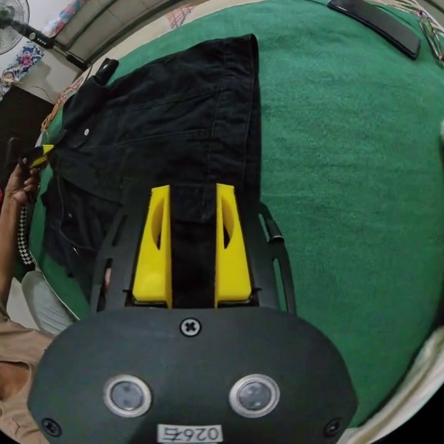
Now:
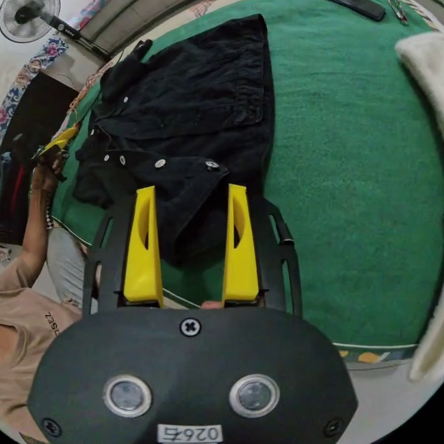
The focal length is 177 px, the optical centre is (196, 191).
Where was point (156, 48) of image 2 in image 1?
[121, 70]
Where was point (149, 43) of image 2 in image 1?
[114, 63]
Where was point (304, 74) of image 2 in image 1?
[310, 161]
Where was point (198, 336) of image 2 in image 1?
on the gripper
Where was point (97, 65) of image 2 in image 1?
[75, 73]
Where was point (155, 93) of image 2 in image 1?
[112, 146]
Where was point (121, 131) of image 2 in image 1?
[78, 188]
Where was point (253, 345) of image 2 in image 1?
on the gripper
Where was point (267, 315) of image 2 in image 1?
on the gripper
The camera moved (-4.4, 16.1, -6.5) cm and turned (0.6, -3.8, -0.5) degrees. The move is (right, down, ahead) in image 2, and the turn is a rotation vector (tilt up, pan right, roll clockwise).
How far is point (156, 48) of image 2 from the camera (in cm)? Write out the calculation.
Match in image 1: (121, 70)
Lens distortion: too large to triangulate
Estimated depth ≈ 49.5 cm
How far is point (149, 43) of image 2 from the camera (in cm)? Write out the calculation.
Match in image 1: (114, 63)
Lens distortion: too large to triangulate
Estimated depth ≈ 51.1 cm
